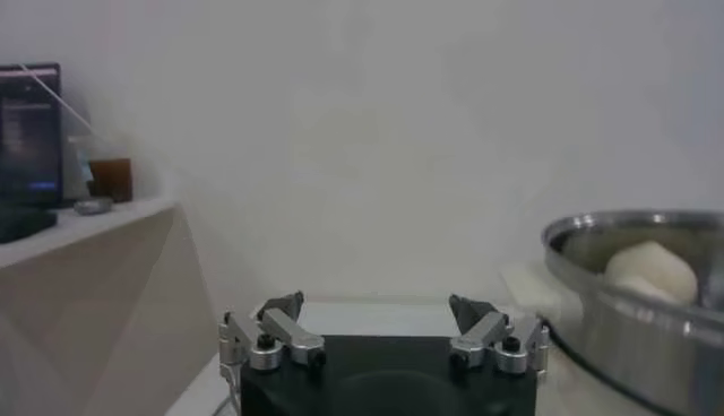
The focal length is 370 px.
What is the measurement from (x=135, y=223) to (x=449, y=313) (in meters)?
0.634

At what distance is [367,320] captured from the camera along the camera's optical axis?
0.635 meters

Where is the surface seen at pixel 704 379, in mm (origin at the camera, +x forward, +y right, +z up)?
(206, 190, -94)

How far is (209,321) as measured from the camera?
771 millimetres

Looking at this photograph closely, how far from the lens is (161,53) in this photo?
0.663 metres

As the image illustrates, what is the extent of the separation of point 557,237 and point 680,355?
0.164 metres

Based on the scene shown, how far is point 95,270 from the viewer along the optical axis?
778 mm

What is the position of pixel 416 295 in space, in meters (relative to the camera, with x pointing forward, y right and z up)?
(0.700, 0.100, -0.160)

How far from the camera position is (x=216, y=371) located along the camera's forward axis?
527 mm

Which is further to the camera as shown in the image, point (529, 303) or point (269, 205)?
point (269, 205)

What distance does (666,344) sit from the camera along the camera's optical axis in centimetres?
21.7

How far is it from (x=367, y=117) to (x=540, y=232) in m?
0.362

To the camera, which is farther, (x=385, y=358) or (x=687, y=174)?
(x=687, y=174)

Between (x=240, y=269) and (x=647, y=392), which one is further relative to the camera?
(x=240, y=269)

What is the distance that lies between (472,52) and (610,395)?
1.698 feet

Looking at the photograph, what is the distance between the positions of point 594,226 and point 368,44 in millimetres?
438

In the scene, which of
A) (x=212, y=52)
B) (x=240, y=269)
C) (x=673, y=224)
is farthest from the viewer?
(x=240, y=269)

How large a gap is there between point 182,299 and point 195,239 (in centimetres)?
13.8

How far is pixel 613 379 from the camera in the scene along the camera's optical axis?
250mm

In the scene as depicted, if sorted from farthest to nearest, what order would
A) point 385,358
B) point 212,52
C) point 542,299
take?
point 212,52, point 542,299, point 385,358

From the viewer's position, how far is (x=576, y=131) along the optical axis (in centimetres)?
60.7

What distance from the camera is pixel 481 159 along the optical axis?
63.5 centimetres

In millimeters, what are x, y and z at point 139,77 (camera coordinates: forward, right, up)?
(677, -412, 244)
